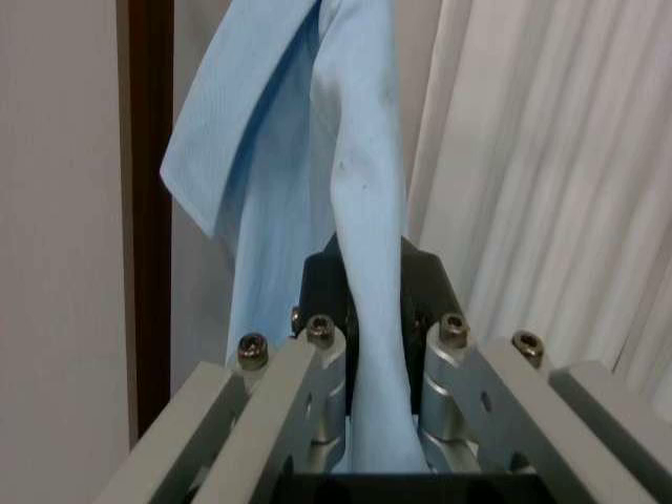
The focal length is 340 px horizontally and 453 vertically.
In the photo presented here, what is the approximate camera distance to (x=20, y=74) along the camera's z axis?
30.5cm

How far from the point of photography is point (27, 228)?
332mm

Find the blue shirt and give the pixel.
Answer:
(357,189)

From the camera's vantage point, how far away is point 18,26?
0.298 metres
